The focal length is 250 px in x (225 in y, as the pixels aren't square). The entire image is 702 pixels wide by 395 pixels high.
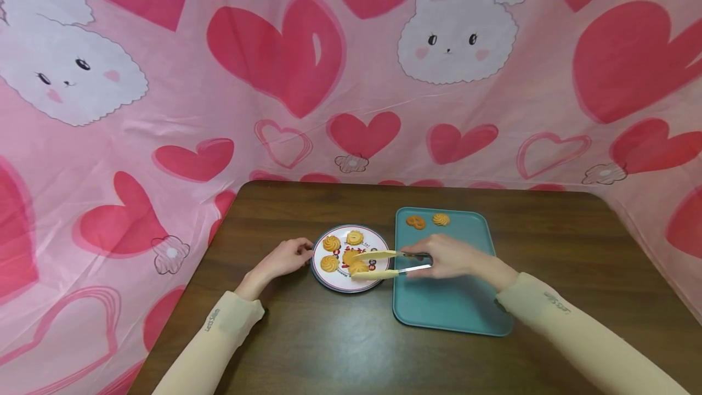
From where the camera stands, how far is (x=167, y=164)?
0.525 meters

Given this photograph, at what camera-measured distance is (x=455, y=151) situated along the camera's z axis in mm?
607

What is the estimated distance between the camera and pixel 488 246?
1.874ft

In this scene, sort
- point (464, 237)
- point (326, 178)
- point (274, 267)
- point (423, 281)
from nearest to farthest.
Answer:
point (274, 267) → point (423, 281) → point (464, 237) → point (326, 178)

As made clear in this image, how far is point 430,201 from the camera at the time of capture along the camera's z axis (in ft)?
2.298

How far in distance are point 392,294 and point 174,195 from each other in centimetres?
51.3

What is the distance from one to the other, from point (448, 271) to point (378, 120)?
13.85 inches

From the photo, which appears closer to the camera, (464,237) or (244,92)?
(244,92)

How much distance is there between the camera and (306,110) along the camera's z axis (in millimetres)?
525

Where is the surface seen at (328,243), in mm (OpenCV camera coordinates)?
(-55, 122, 592)

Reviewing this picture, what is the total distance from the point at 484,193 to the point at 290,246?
56.3cm

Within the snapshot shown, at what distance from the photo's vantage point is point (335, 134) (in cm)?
57.1

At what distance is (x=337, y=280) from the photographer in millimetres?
537

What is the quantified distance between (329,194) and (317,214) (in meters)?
0.094

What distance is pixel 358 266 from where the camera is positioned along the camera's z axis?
529 millimetres

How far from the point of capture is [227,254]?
58.5 centimetres

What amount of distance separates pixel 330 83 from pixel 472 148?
1.191 feet

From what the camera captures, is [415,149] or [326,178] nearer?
[415,149]

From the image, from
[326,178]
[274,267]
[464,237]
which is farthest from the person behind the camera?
[326,178]

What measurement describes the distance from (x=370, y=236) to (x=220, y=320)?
344 mm

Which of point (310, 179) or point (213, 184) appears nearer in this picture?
point (213, 184)

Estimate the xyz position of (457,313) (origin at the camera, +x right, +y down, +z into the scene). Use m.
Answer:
(0.202, 0.248, 0.486)

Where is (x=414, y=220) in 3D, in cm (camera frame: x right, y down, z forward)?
(15.7, 6.8, 63.7)
